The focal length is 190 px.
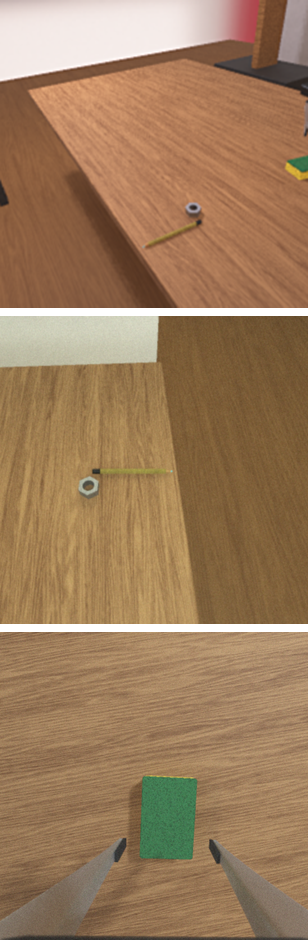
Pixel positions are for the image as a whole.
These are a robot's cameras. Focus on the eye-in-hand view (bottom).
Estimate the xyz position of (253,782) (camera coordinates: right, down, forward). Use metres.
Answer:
(0.124, -0.004, 0.223)

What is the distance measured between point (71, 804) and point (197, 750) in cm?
16.4

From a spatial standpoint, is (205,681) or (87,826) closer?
(205,681)

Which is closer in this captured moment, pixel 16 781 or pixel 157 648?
pixel 157 648

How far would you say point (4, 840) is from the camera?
0.804 feet

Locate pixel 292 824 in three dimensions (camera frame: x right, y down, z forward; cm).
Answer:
(17.7, 4.9, 22.5)

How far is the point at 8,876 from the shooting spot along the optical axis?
24.9 centimetres

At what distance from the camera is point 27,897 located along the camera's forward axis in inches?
9.85

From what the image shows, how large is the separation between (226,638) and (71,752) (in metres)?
0.22

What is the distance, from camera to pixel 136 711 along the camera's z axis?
224 mm

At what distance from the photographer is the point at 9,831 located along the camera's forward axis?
0.24 meters

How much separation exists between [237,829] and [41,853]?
0.798 ft

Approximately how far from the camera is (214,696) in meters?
0.22

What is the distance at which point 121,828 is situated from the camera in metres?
0.24

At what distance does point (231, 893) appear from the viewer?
23.7 centimetres

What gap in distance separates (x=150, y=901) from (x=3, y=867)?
0.18m
